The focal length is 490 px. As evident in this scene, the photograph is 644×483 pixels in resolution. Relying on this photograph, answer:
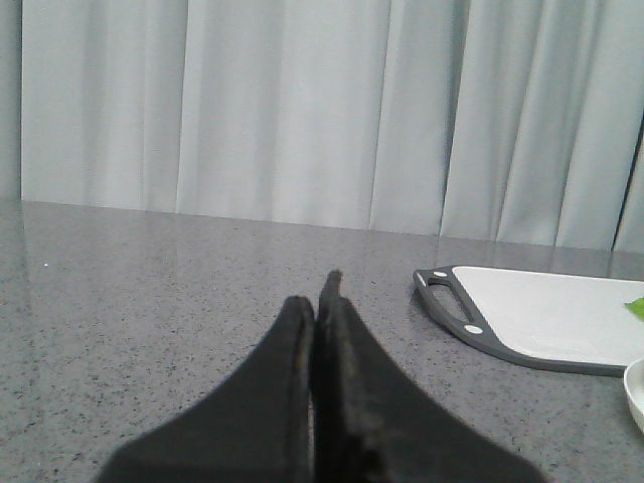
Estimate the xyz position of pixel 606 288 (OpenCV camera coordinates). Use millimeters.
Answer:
(329, 80, 578)

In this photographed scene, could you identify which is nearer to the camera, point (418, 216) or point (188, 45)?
point (188, 45)

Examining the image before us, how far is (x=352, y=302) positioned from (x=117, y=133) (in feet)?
1.626

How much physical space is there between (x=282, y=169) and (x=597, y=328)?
486 mm

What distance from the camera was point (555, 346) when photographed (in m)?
0.416

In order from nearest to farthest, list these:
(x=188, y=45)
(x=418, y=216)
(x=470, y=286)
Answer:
(x=470, y=286)
(x=188, y=45)
(x=418, y=216)

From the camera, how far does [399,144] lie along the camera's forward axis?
2.512ft

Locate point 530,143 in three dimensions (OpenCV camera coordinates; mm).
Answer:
(320, -117, 766)

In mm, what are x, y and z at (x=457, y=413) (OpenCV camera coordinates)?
(90, 130, 332)

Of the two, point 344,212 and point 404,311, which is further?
point 344,212

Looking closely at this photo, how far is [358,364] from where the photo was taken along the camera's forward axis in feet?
0.286

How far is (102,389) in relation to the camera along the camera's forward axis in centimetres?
31.4

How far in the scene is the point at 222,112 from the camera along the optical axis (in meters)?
0.760

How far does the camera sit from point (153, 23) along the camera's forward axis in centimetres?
72.6

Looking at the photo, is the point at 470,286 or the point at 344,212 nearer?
the point at 470,286

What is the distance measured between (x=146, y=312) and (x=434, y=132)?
0.512m

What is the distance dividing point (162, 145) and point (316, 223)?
0.271 metres

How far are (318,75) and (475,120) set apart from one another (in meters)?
0.247

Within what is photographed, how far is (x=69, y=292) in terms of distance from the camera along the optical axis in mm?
461

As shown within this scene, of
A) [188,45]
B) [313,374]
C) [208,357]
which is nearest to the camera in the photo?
[313,374]

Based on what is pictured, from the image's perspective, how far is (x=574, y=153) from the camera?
77.7 centimetres

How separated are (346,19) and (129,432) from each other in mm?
624

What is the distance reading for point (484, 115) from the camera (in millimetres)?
751
